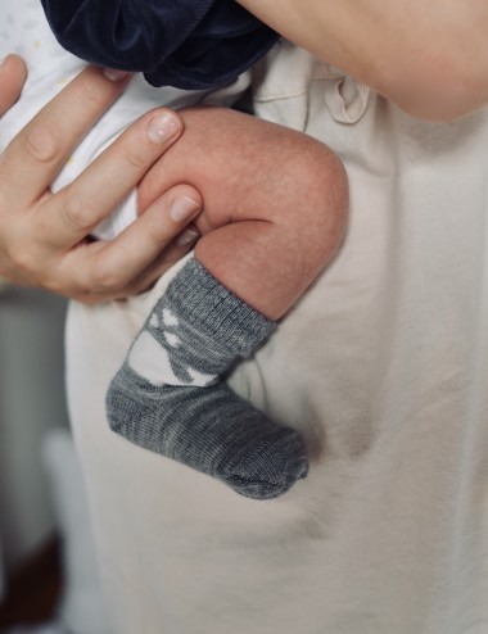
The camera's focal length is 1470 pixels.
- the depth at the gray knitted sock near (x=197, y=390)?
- 61.0 cm
